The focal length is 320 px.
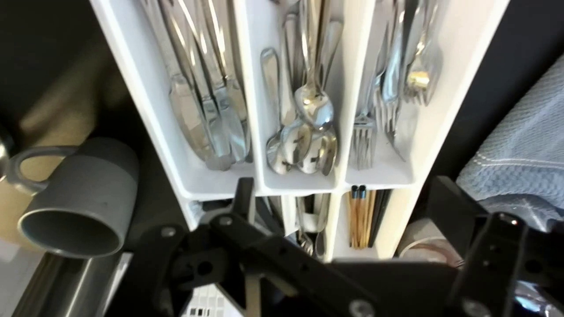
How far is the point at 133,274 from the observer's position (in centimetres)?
8.8

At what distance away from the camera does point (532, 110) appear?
34.0 cm

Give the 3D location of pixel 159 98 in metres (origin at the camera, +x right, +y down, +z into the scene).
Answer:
(-0.114, -0.055, 0.295)

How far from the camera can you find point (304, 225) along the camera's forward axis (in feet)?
1.530

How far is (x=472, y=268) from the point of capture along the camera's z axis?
0.273ft

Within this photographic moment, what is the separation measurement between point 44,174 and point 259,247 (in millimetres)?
403

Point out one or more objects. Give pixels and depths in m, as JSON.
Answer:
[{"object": "white cutlery tray", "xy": [299, 190], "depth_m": 0.377}]

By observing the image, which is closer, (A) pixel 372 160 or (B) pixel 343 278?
(B) pixel 343 278

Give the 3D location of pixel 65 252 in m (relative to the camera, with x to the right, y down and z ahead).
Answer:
(-0.221, 0.095, 0.327)

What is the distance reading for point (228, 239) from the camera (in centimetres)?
10.4

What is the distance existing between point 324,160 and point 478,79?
17.6 centimetres

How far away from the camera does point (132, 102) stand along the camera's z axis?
12.87 inches

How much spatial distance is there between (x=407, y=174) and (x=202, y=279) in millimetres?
320

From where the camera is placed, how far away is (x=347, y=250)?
48.0 cm

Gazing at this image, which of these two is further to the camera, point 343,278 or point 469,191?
point 469,191

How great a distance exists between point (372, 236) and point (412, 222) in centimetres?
6.8

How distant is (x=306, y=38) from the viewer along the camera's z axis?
0.274 meters

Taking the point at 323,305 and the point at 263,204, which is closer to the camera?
the point at 323,305
